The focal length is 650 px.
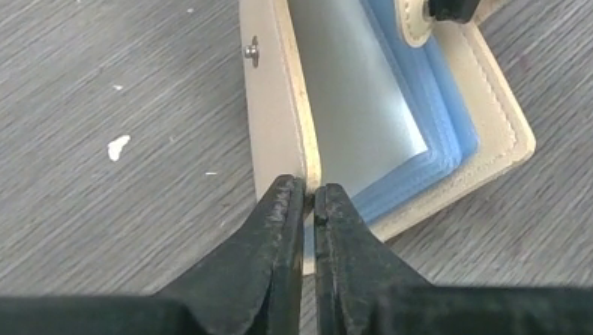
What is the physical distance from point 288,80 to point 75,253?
0.103 meters

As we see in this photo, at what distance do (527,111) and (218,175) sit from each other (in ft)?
0.356

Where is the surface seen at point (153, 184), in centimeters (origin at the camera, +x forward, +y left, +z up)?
(22.4, 4.8, -0.5)

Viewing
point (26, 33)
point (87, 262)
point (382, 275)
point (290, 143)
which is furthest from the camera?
point (26, 33)

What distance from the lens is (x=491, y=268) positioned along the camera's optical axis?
19.5 cm

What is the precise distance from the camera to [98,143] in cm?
23.5

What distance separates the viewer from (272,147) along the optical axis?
0.169m

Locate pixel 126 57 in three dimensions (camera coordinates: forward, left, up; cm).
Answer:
(25.5, 6.6, 4.3)

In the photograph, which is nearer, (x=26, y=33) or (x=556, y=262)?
(x=556, y=262)

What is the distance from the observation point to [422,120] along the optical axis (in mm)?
165

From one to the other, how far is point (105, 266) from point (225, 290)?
13.6 centimetres

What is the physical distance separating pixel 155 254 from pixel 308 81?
0.075 m

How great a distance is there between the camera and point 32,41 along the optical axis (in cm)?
26.6

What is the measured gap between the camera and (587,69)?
22.6 centimetres

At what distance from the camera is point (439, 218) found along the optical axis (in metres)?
0.205

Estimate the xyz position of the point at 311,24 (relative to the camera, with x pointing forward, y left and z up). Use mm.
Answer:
(189, -5, 42)

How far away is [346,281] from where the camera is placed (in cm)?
8.9

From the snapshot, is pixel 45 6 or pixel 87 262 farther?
pixel 45 6

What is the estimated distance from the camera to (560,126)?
0.708ft

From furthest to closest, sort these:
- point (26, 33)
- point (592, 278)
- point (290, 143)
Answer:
point (26, 33), point (592, 278), point (290, 143)

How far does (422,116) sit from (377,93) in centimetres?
1.3

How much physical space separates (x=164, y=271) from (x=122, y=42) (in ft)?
0.333

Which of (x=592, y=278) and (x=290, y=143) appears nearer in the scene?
(x=290, y=143)
